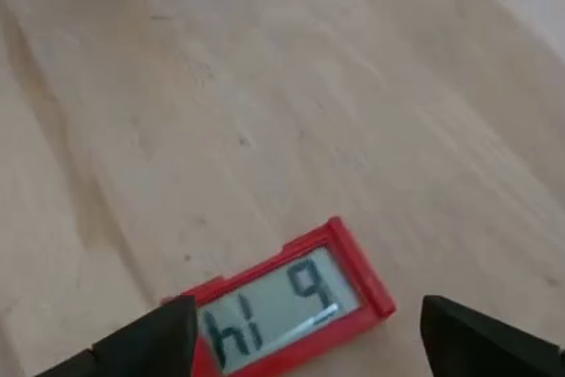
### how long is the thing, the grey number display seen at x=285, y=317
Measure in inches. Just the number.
2

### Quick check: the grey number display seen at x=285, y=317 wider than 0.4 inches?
Yes.

